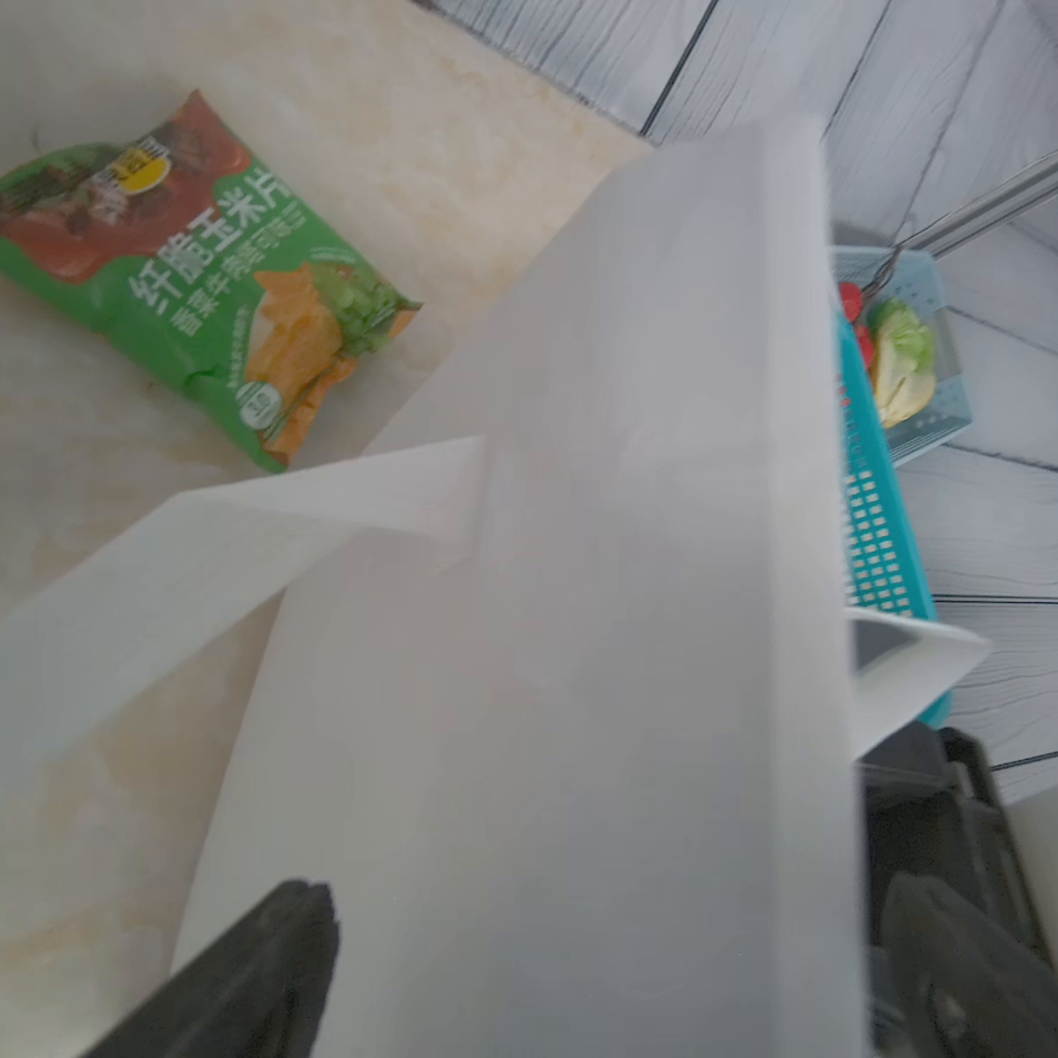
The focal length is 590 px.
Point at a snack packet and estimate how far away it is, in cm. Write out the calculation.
Location: (155, 236)
Endpoints: (109, 338), (259, 162)
Span in pixels = sqrt((259 - 109)^2 + (338 - 162)^2) = 231 px
Real span ≈ 10.6 cm
Depth = focal length * real span / span in pixels = 590 * 10.6 / 231 = 27.1 cm
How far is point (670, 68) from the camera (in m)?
0.484
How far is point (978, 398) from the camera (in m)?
0.744
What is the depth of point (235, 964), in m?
0.072
